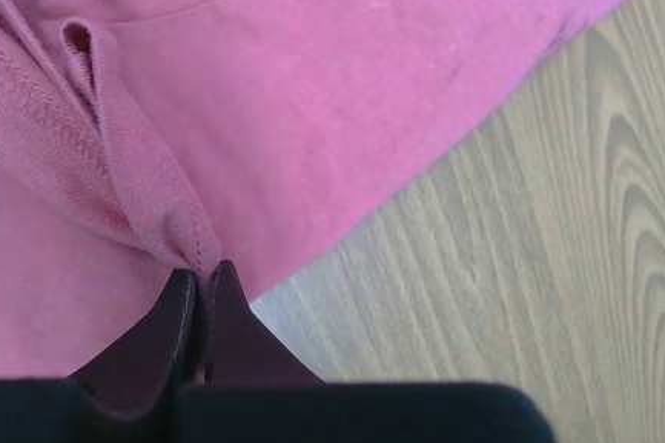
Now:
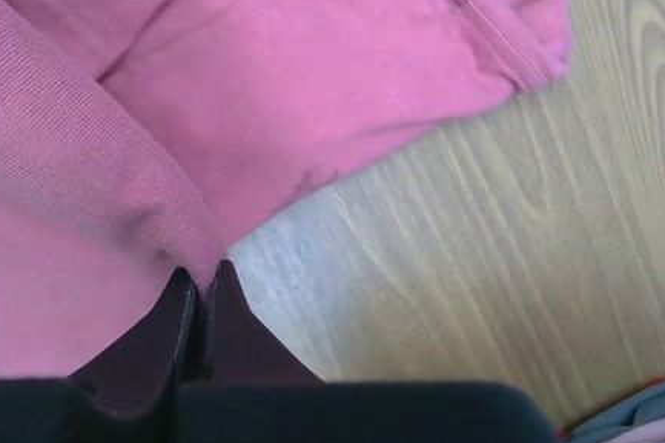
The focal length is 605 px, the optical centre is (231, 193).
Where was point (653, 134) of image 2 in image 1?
[636, 342]
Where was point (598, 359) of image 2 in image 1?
out of view
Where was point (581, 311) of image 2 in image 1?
out of view
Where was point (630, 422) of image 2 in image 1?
out of view
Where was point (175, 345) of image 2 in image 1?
on the gripper
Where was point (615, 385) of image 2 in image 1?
out of view
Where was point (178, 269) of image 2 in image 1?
on the gripper
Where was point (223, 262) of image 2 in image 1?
on the gripper
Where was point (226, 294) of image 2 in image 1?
on the gripper
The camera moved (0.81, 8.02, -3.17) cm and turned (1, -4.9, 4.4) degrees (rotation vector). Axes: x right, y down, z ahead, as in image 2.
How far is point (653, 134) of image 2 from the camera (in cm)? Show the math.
In image 1: (636, 342)
Lens distortion: small
With the camera's turn undone = (636, 342) rotated by (-1, 4.9, -4.4) degrees = (729, 328)
Disparity in y = 328 - 134 = 194 px
Pixels from centre = 328 - 193 = 135 px
Depth = (focal length * move down - pixels from centre * move ahead) / disparity = (605 * 8.02 - 135 * (-3.17)) / 194 = (4852.1 - (-427.95)) / 194 = 5280.05 / 194 = 27.2 cm
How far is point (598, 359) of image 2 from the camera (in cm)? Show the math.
In image 1: out of view, so can't triangulate
Estimated depth: about 28.5 cm
